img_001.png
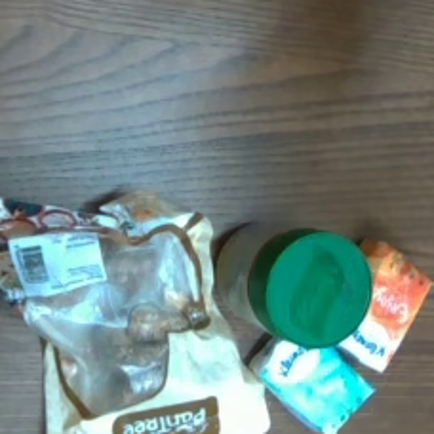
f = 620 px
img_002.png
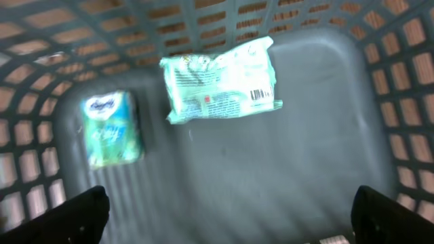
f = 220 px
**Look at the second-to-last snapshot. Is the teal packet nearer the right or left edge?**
right

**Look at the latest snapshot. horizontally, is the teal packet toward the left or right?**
left

